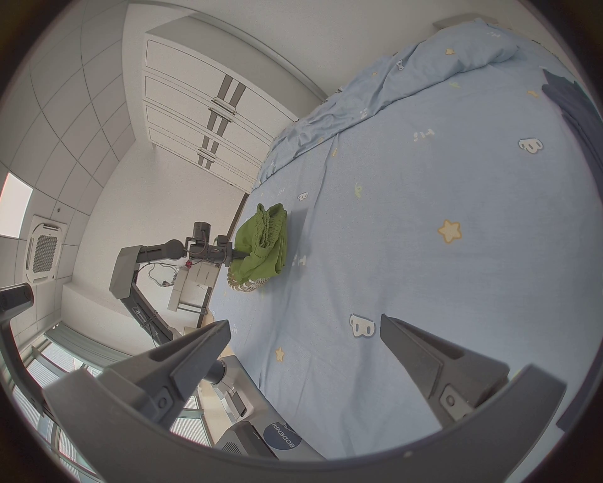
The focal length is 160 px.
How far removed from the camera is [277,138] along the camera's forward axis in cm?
110.5

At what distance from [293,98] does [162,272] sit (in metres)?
3.485

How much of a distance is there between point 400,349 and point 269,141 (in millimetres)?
1677

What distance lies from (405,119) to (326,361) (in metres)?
0.591

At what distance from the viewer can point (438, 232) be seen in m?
0.201

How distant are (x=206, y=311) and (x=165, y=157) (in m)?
3.173

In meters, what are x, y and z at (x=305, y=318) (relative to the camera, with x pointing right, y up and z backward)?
(0.010, -0.165, -0.336)

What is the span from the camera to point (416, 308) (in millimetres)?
188

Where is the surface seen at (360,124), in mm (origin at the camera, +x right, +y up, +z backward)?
(205, 402, -466)

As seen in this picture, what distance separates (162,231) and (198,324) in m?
1.986

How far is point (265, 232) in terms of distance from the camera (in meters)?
0.428

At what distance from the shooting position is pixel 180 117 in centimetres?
115.8

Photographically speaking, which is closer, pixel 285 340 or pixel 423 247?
pixel 423 247

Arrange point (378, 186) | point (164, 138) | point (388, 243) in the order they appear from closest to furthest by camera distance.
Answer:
point (388, 243) → point (378, 186) → point (164, 138)

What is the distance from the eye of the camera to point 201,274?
9.617ft

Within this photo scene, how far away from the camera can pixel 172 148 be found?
5.435 feet

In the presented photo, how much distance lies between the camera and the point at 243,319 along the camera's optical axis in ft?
1.805

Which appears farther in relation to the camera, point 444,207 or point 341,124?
point 341,124

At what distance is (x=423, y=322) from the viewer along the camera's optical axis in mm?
174

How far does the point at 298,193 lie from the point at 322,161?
147 mm

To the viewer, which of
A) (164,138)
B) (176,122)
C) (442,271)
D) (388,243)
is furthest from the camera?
(164,138)

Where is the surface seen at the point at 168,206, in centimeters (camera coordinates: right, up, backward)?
(-242.7, 66.4, -243.0)

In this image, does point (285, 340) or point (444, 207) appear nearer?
point (444, 207)
